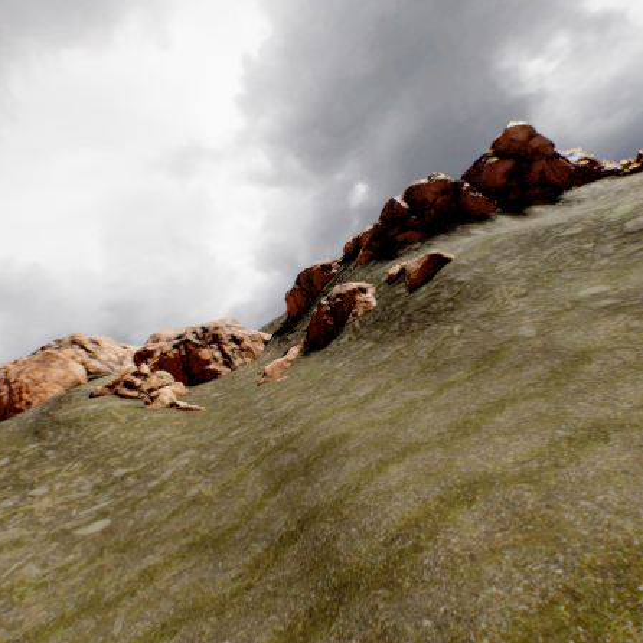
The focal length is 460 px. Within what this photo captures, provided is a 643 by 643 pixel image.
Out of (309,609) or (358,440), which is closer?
(309,609)

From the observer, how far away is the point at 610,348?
12643 millimetres

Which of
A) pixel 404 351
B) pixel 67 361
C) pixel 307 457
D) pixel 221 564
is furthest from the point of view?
pixel 67 361

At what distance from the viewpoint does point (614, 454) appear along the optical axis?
8030 millimetres

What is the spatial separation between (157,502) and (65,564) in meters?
3.33

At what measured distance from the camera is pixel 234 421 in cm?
2381

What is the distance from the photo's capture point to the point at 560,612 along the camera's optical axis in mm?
5358

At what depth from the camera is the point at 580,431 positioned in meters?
9.30

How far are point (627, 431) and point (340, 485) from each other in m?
6.32

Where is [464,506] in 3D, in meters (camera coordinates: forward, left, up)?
(7.98, -2.54, -3.28)

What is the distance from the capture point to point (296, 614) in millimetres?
7933

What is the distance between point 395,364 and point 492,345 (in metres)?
4.82

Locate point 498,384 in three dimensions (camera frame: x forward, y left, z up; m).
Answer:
(13.48, -5.25, -1.88)

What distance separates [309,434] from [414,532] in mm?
8325

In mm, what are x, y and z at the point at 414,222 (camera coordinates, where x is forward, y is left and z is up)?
(35726, -7243, 7570)

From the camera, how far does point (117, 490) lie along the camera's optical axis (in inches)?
792

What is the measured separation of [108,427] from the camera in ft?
91.7

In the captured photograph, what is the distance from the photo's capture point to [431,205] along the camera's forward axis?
3579 centimetres

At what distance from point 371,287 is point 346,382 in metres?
11.8

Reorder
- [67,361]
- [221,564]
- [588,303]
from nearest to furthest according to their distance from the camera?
[221,564] → [588,303] → [67,361]

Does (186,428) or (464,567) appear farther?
(186,428)

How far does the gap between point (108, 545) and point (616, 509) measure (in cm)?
1531

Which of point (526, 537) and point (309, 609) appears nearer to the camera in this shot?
point (526, 537)
